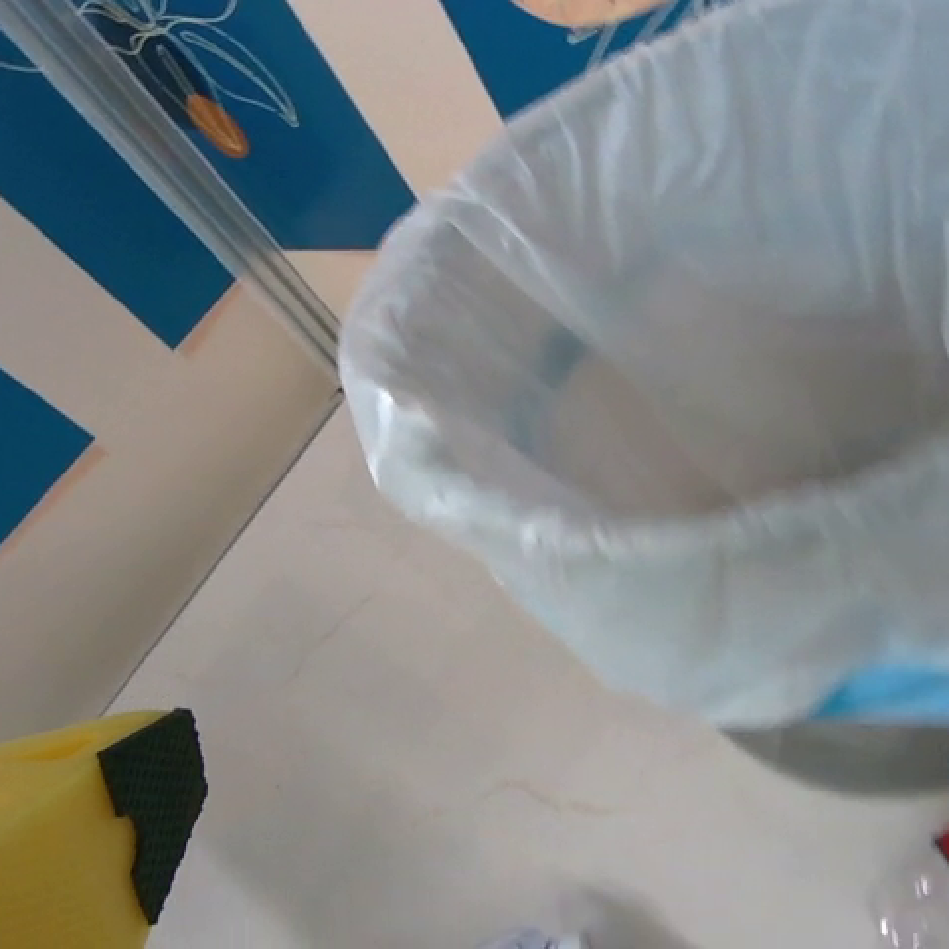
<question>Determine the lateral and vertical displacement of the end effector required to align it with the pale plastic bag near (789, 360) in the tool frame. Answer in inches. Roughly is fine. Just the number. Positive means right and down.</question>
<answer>[4, 2]</answer>
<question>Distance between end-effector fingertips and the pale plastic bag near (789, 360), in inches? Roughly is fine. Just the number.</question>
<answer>14</answer>
